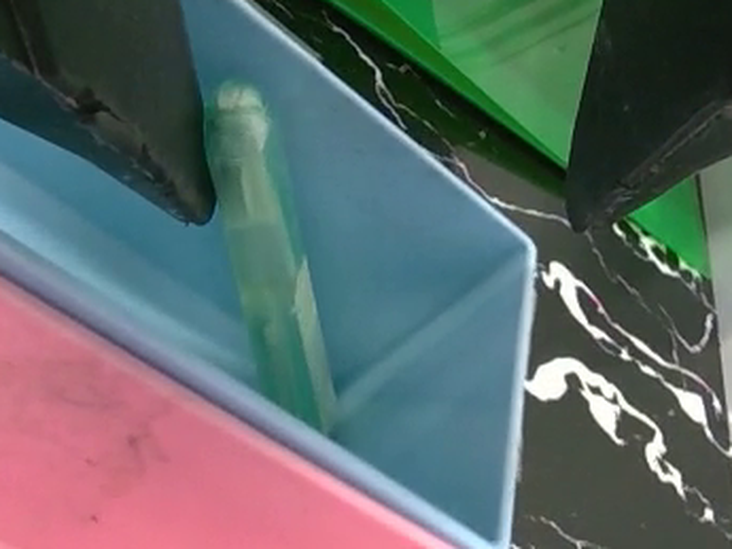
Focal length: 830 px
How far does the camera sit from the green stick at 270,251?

Depth: 15 cm.

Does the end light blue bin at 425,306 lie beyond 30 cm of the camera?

no

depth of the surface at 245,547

Somewhere near 13 cm.

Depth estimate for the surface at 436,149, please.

About 29 cm.

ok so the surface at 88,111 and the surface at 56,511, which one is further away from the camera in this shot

I think the surface at 56,511.

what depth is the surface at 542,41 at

About 36 cm from the camera.

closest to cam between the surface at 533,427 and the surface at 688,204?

Looks like the surface at 533,427.

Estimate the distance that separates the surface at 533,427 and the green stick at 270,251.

Just about 13 cm.

